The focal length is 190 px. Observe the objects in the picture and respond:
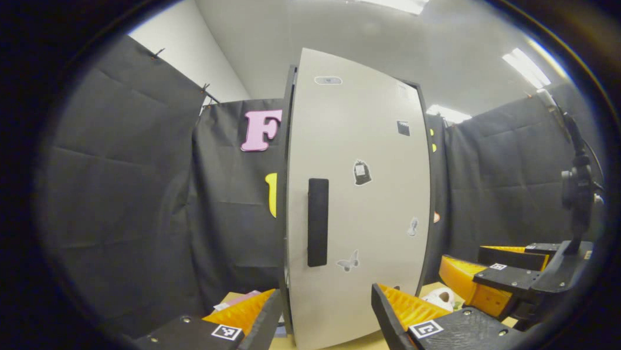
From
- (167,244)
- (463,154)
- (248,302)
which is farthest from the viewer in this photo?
(463,154)

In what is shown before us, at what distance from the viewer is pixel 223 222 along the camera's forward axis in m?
0.993

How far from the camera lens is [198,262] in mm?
904

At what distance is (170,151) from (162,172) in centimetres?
16.8

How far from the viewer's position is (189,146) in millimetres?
1064

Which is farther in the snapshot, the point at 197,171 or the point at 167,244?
the point at 197,171

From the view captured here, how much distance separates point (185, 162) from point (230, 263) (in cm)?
76.5

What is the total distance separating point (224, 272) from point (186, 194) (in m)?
0.597

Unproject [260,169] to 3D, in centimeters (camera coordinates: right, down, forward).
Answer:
(-30.3, -4.1, 109.9)

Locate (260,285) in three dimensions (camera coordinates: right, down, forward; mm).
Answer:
(-319, 747, 927)

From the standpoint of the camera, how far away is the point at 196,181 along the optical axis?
1040mm

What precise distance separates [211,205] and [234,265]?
1.420 feet

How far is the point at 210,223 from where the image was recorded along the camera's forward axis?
0.980 meters

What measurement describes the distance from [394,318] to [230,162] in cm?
116.9

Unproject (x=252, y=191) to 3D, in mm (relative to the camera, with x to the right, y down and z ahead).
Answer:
(-342, 103, 1062)

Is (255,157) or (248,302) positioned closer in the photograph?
(248,302)

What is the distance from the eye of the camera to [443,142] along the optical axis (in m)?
1.144

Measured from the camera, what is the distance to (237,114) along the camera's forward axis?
3.837 feet

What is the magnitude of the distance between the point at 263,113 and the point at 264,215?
762 mm

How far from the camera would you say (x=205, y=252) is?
0.932 m

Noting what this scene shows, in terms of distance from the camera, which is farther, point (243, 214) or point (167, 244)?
point (243, 214)

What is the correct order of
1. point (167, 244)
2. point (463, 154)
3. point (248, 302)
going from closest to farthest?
point (248, 302) < point (167, 244) < point (463, 154)

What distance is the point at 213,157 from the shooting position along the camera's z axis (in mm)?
1077
